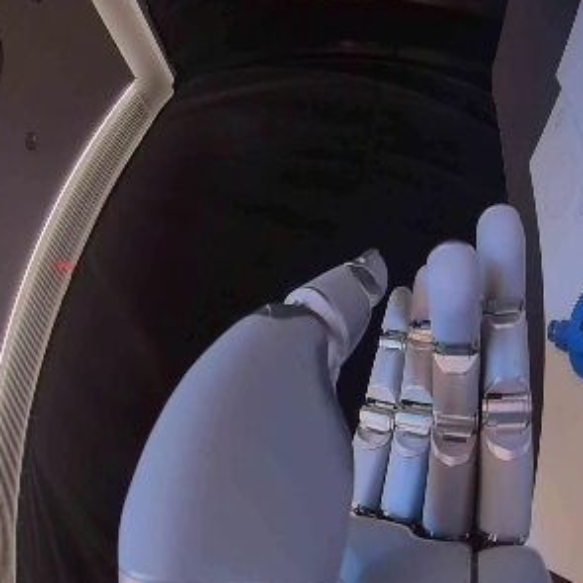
Q1. Quick one: depth of the point at [487, 196]? Answer in cm.
A1. 66.1 cm

Q2. If I'm looking through this camera, how far away is the point at [176, 325]? Answer in cm.
A2. 78.2 cm

Q3. How far from the camera would you say the point at [277, 275] is? Answer in cm.
A3. 73.7 cm

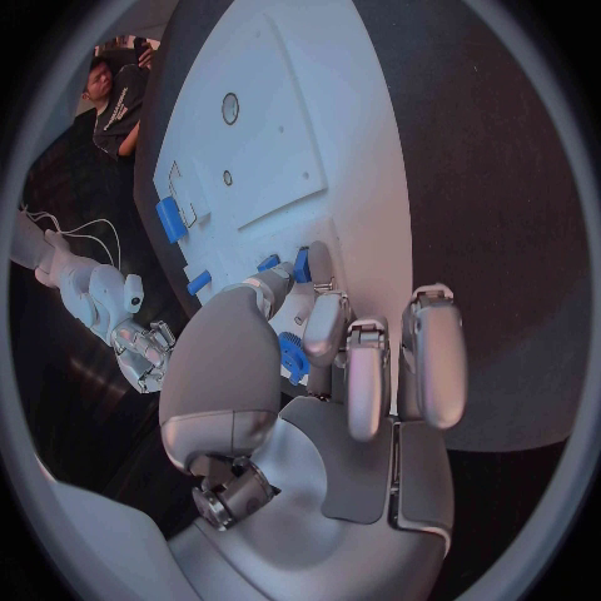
Q4. Quick one: depth of the point at [369, 159]? Answer in cm.
A4. 8.1 cm

Q5. If I'm looking through this camera, how far away is the point at [293, 362]? Answer in cm.
A5. 21.5 cm

Q6. How far from the camera would you say the point at [246, 210] is? Answer in cm.
A6. 14.2 cm

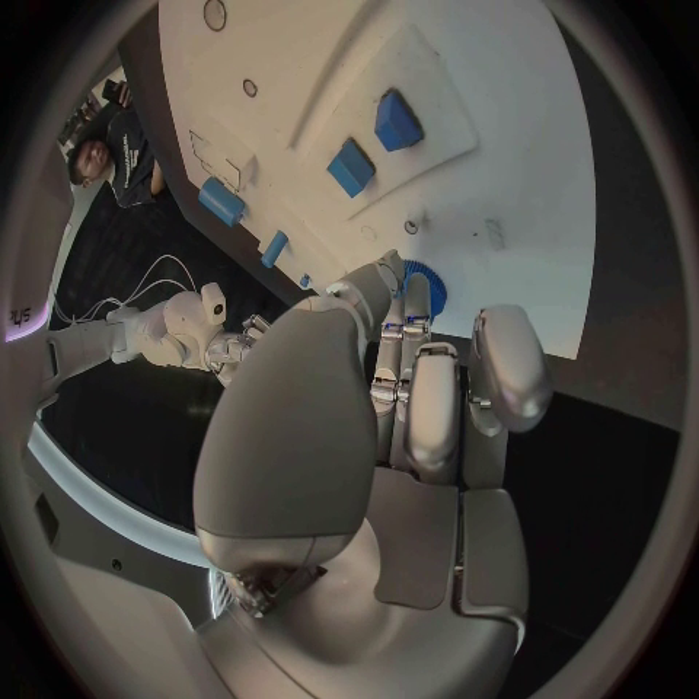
Q7. Quick one: depth of the point at [516, 267]? Answer in cm.
A7. 9.7 cm

Q8. If I'm looking through this camera, how far away is the point at [216, 182]? Answer in cm.
A8. 18.1 cm

Q9. How far from the camera would you say the point at [474, 181] is? Answer in cm.
A9. 7.7 cm

